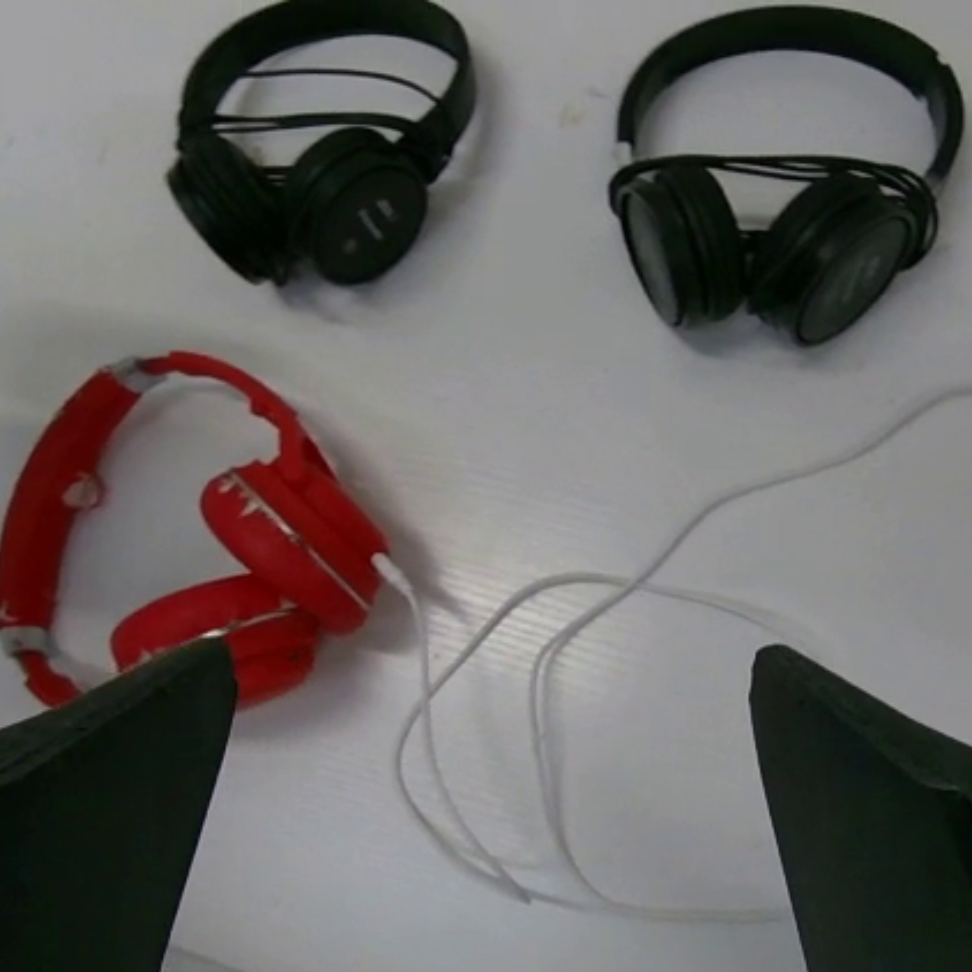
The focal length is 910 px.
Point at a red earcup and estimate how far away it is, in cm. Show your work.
Pixel: (268, 634)
Endpoints: (142, 609), (312, 661)
Apparent size = sqrt((312 - 142)^2 + (661 - 609)^2) = 178 px
Actual size ≈ 7.4 cm
Distance = focal length * actual size / apparent size = 910 * 7.4 / 178 = 37.8 cm
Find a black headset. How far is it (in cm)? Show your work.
Pixel: (346, 208)
Endpoints: (178, 142), (454, 142)
Apparent size = 454 - 178 = 276 px
Actual size ≈ 12.8 cm
Distance = focal length * actual size / apparent size = 910 * 12.8 / 276 = 42.2 cm
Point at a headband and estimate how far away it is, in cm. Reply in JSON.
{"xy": [853, 35], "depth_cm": 41.7}
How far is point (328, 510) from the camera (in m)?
0.367
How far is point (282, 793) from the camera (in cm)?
41.1
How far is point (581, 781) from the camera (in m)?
0.387
